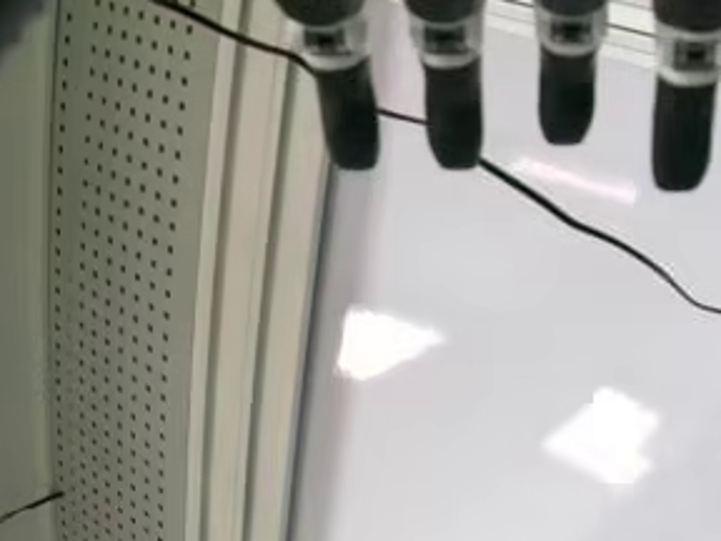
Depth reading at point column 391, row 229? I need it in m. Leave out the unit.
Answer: 0.727
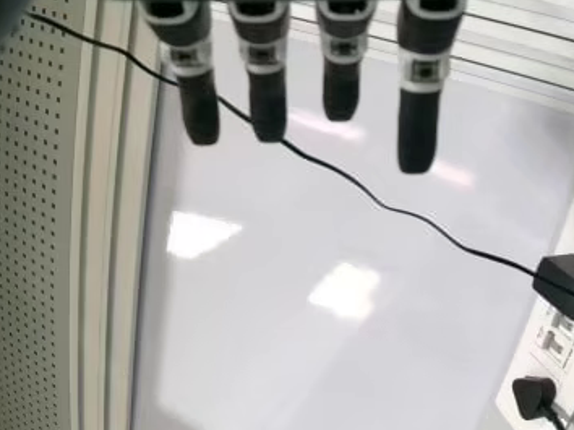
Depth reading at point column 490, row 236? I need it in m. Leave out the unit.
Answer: 0.560
